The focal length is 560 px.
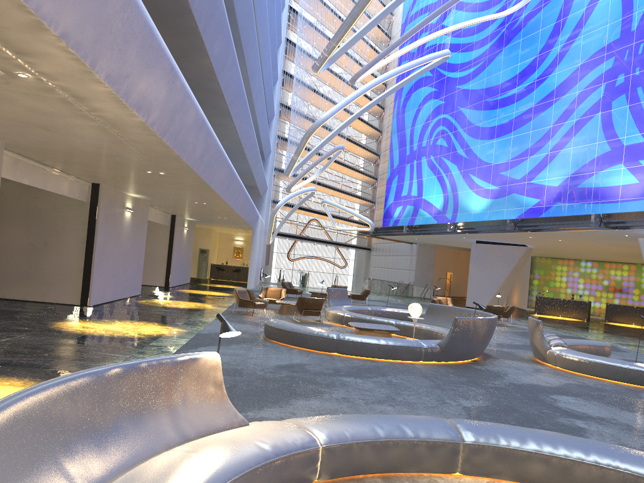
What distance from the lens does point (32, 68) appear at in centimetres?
552

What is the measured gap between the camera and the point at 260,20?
22.6m

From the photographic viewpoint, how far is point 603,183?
23.4 metres

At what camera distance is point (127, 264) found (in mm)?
18734

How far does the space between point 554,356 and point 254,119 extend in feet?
72.4

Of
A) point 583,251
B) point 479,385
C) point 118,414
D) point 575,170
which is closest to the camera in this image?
point 118,414

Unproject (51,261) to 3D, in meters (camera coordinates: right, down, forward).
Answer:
(-7.48, 0.02, 15.43)

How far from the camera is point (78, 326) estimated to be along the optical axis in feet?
38.8

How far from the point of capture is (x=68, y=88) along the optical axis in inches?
241

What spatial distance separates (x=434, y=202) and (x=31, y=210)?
25382mm

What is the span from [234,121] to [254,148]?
21.5ft

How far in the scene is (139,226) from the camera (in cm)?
1979

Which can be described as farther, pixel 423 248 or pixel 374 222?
pixel 374 222

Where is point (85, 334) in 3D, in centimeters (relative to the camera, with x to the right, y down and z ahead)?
(-460, 144, 1087)

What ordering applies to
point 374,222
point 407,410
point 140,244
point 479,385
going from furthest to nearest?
point 374,222
point 140,244
point 479,385
point 407,410

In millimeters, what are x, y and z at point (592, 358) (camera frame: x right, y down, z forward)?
(5532, 2007, 11389)

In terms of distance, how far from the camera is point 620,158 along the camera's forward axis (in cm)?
2271

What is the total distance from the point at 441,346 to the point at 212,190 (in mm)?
7296

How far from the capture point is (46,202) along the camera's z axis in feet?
50.6

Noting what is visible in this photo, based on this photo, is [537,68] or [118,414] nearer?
[118,414]

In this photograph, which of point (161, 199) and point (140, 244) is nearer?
point (161, 199)

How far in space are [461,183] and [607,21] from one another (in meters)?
11.4

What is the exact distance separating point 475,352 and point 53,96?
922cm
